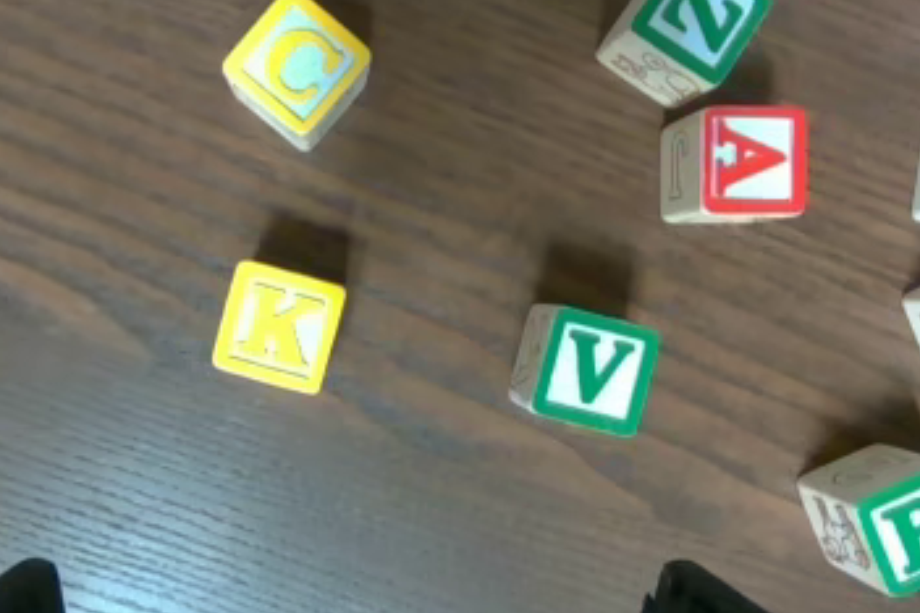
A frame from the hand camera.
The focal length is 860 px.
The distance from the camera to the yellow-faced cube located at <281, 318> is 228 mm.
For the yellow-faced cube located at <281, 318>, the width is 30 mm.
